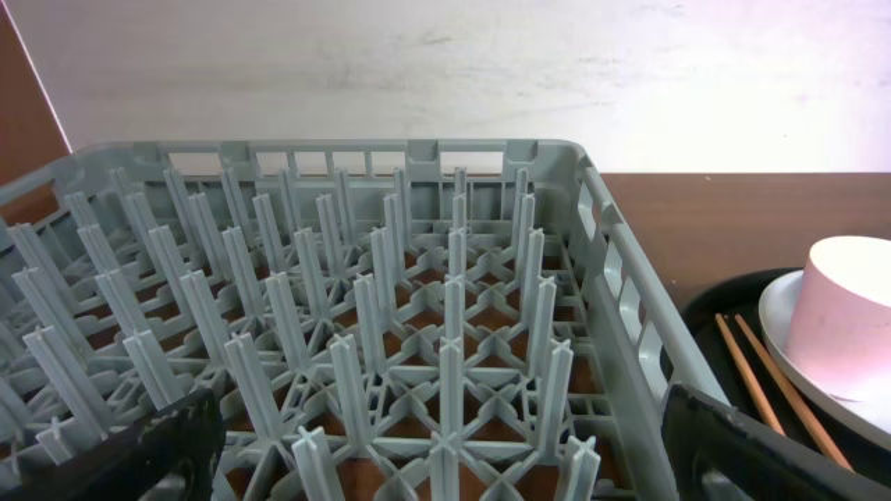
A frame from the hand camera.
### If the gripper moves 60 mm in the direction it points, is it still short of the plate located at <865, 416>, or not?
yep

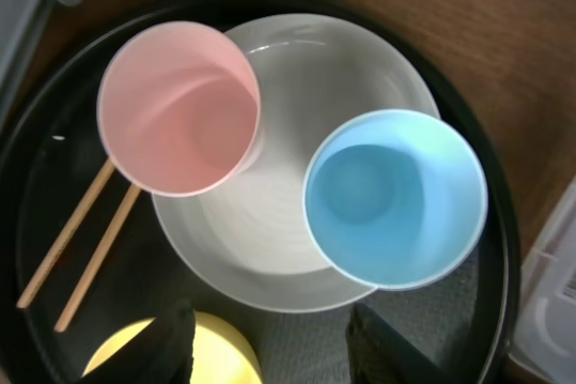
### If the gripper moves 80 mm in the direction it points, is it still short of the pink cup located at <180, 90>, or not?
yep

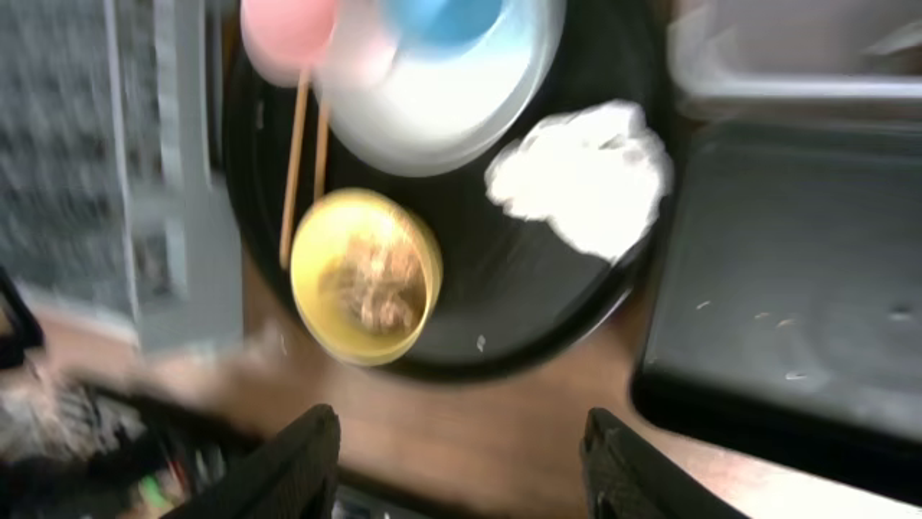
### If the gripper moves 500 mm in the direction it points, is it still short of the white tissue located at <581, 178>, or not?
nope

